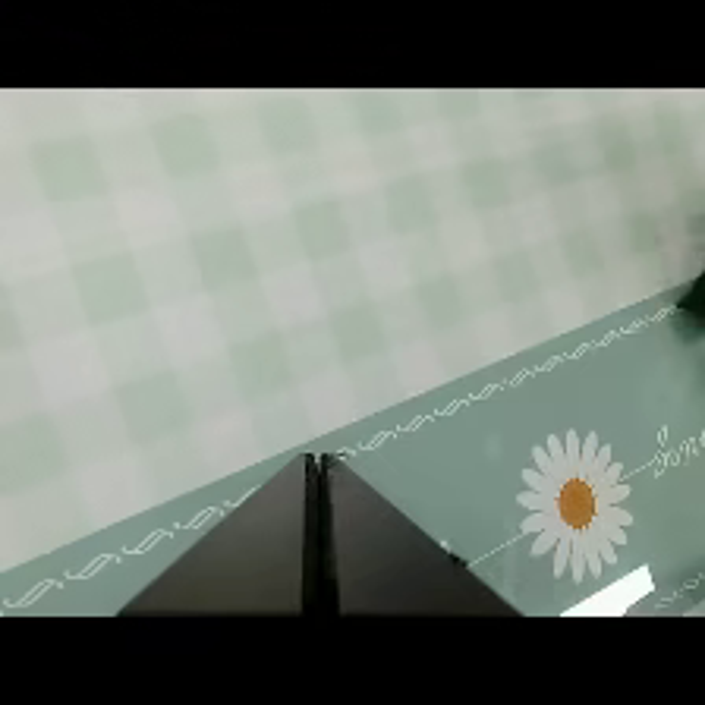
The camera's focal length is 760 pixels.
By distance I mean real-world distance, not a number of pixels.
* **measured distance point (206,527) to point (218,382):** 92 millimetres
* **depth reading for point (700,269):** 706 millimetres
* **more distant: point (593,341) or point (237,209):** Point (593,341)
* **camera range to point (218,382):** 491 millimetres
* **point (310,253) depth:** 532 millimetres
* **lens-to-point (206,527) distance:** 475 millimetres
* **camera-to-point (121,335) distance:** 468 millimetres
